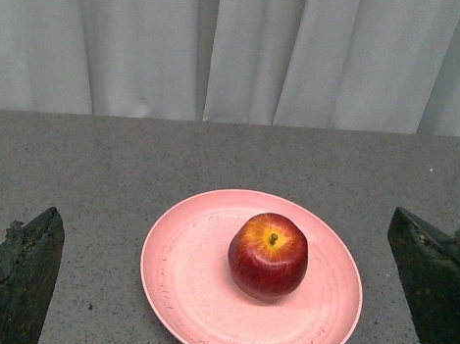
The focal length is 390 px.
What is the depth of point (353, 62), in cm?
64.4
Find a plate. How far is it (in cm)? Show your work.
Location: (246, 334)
Edge pixels: (150, 231), (351, 331)
Size in pixels = sqrt((351 - 150)**2 + (331 - 231)**2) = 225 px
Physical size ~ 22.1 cm
Depth = focal length * physical size / size in pixels = 390 * 22.1 / 225 = 38.3 cm
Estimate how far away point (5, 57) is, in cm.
65.5
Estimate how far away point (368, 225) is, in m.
0.51
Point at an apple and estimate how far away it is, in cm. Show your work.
Location: (268, 251)
Edge pixels: (239, 287), (297, 228)
Size in pixels = sqrt((297 - 239)**2 + (287 - 228)**2) = 83 px
Physical size ~ 8.0 cm
Depth = focal length * physical size / size in pixels = 390 * 8.0 / 83 = 37.6 cm
